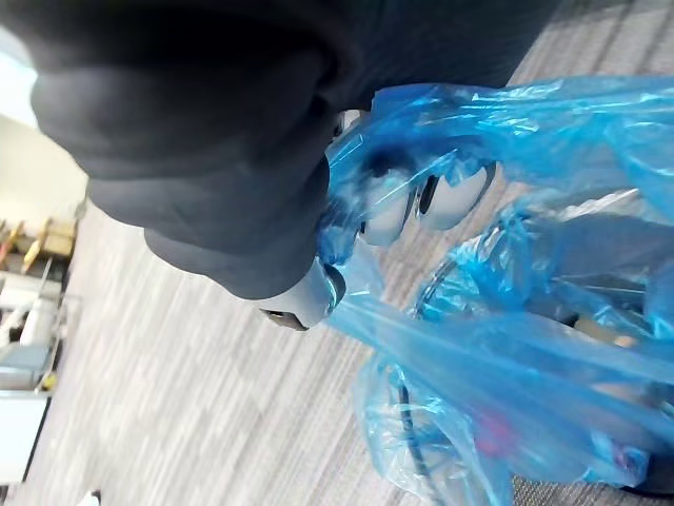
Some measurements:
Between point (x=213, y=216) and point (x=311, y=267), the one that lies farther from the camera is point (x=311, y=267).
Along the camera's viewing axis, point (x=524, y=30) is 72 mm out.
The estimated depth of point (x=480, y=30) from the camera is 67 mm.
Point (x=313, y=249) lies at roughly 90 mm from the camera.
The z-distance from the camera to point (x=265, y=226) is 70 mm.
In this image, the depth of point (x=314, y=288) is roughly 102 mm.
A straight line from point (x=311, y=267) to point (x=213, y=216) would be 37 mm long.
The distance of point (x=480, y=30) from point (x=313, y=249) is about 63 mm.
